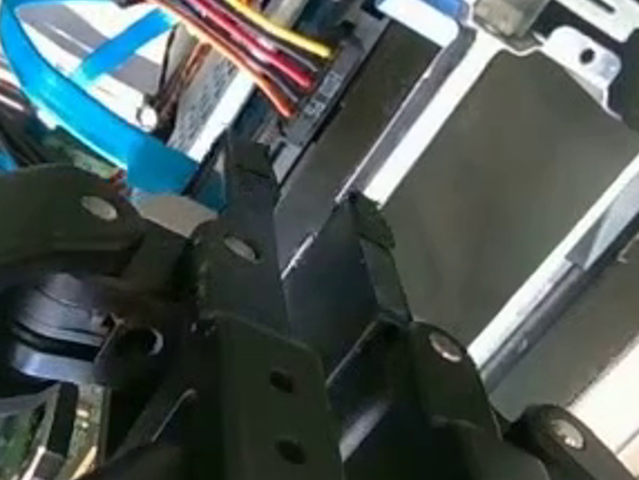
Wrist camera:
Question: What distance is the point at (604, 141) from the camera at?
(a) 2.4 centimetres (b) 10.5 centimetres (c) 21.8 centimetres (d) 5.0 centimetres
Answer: c

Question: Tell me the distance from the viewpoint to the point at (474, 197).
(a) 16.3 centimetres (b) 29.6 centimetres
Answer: b

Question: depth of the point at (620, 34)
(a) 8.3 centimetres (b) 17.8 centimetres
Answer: b

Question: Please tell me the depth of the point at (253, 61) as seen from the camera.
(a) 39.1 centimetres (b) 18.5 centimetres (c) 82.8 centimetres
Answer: b

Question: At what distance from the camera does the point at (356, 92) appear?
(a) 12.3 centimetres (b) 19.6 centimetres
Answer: b

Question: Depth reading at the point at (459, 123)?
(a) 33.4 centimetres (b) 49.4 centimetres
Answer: a

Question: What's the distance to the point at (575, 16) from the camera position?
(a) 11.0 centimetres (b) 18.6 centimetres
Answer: b

